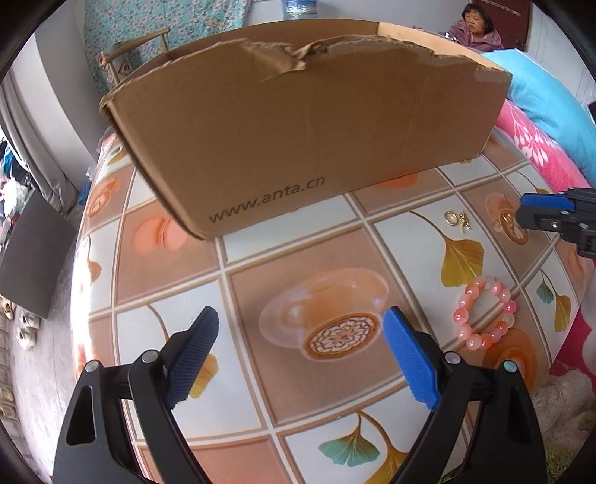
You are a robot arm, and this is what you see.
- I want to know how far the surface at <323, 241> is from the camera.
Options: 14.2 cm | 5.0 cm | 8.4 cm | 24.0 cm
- 14.2 cm
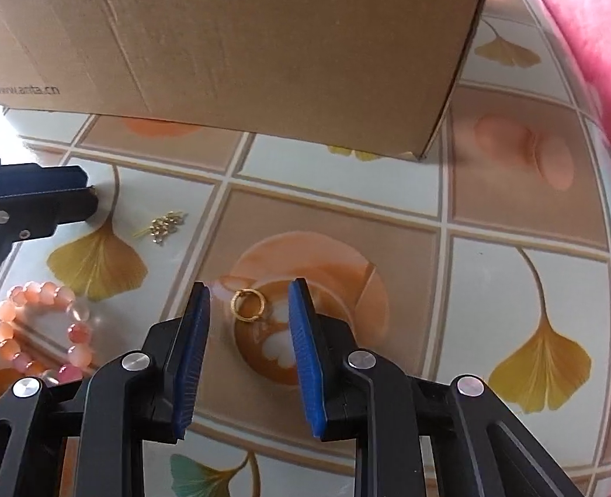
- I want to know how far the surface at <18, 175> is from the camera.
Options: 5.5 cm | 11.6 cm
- 11.6 cm
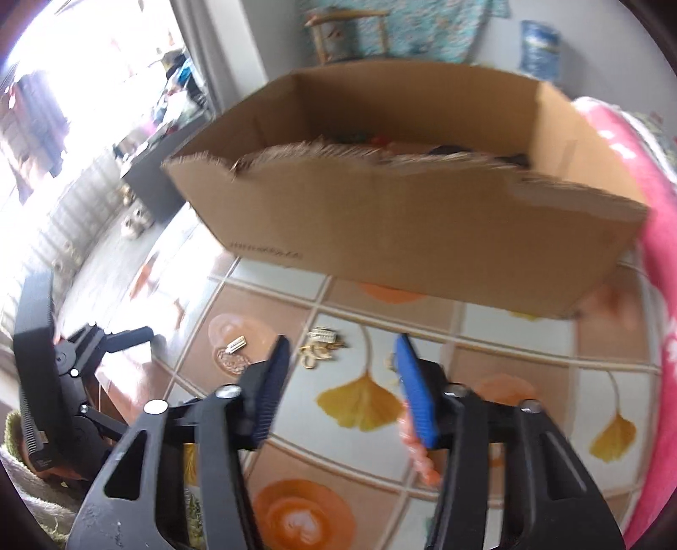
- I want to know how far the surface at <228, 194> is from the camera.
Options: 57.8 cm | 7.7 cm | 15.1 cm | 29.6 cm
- 15.1 cm
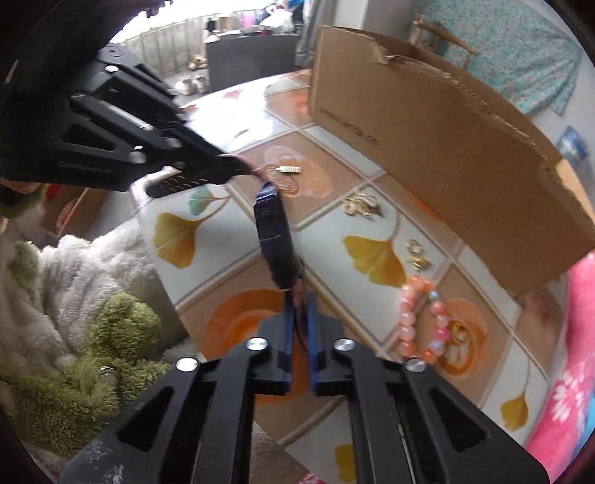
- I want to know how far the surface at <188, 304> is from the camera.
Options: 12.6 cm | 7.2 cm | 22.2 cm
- 12.6 cm
